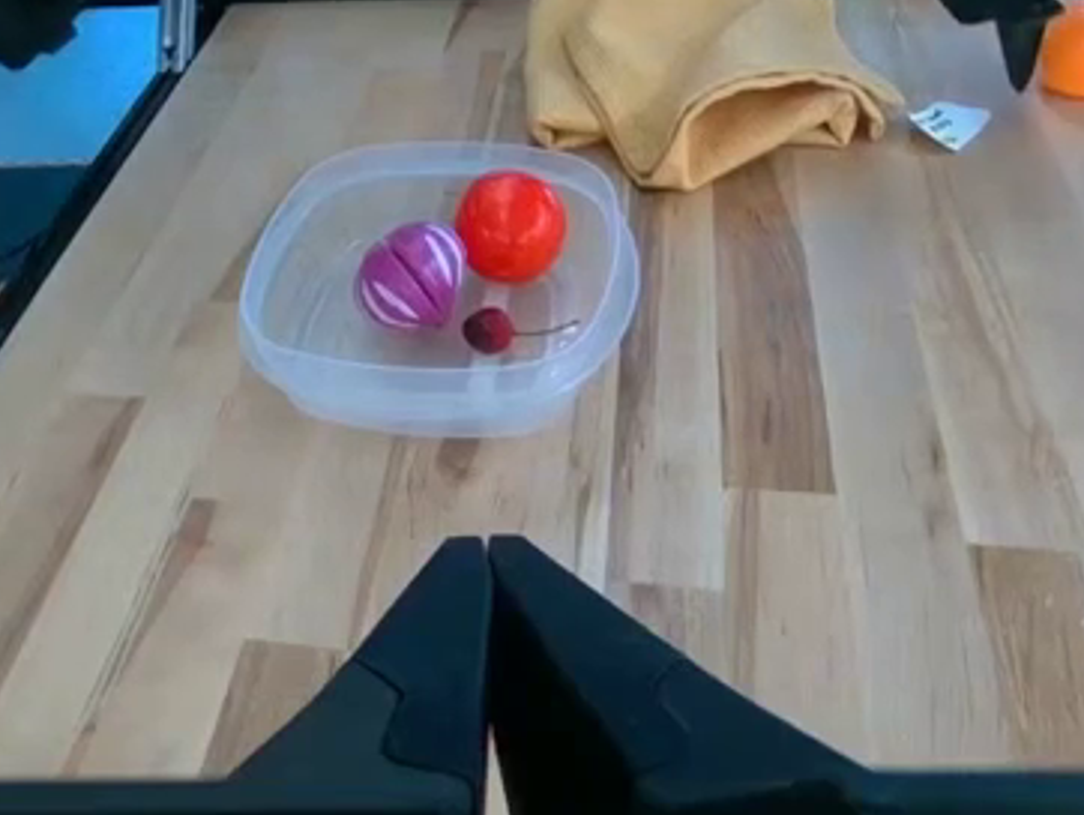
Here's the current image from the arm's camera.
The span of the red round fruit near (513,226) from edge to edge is 0.050 m.
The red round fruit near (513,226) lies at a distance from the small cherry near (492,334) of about 0.054 m.
